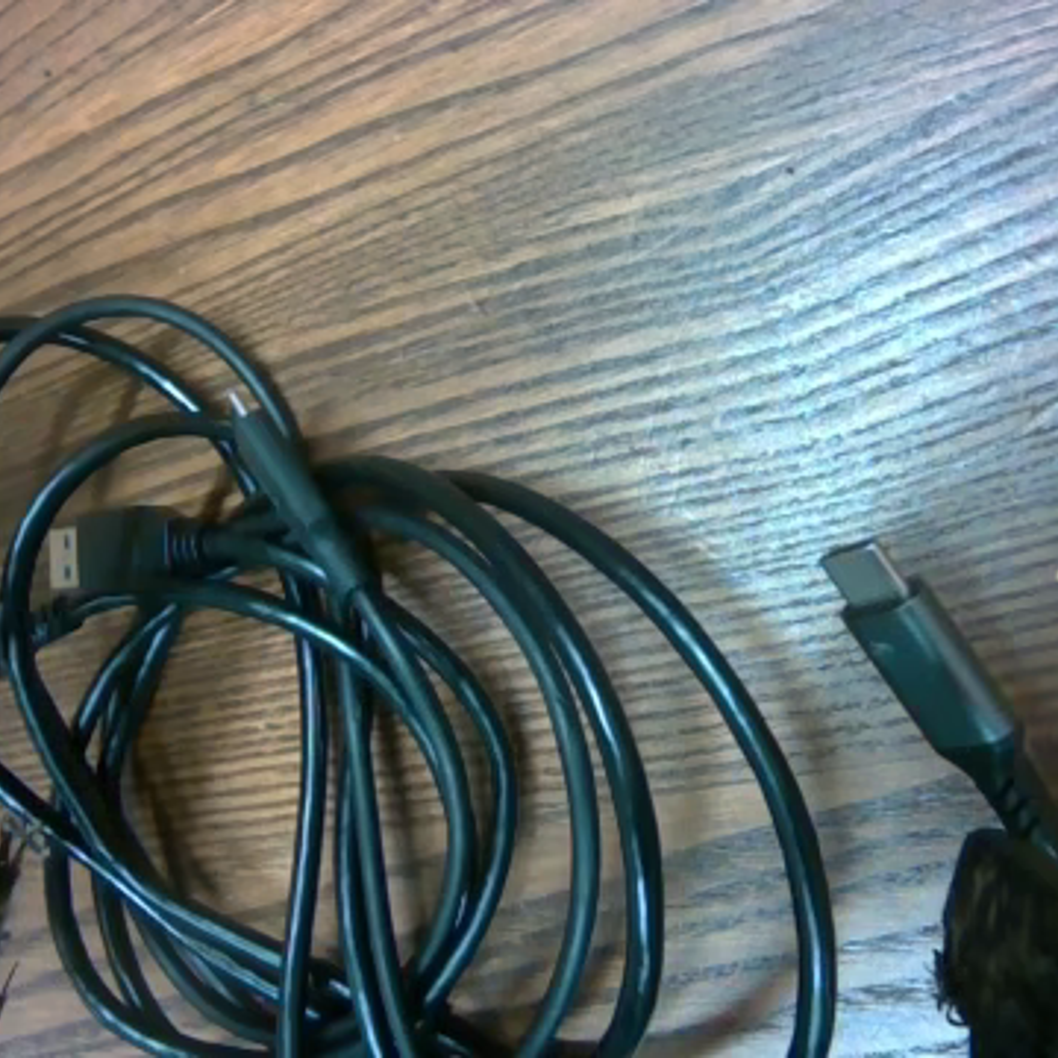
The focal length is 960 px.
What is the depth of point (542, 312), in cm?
16.1
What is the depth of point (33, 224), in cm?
21.1
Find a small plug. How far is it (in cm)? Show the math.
Position in the image: (903, 630)
Edge pixels: (920, 730), (992, 679)
Span in pixels = sqrt((992 - 920)^2 + (730 - 679)^2) = 88 px
True span: about 1.0 cm
Depth = focal length * true span / span in pixels = 960 * 1.0 / 88 = 10.9 cm
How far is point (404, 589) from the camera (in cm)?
17.2
